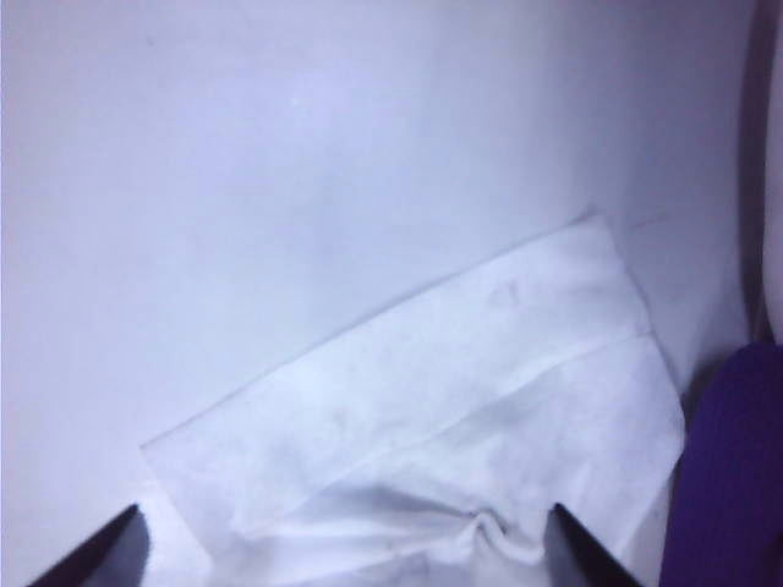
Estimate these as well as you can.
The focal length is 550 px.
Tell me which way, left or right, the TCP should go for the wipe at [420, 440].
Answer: Right.
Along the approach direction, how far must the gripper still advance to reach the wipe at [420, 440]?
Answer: 63 millimeters.
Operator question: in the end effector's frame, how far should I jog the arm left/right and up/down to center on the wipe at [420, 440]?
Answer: Right 14 millimeters / down 50 millimeters.
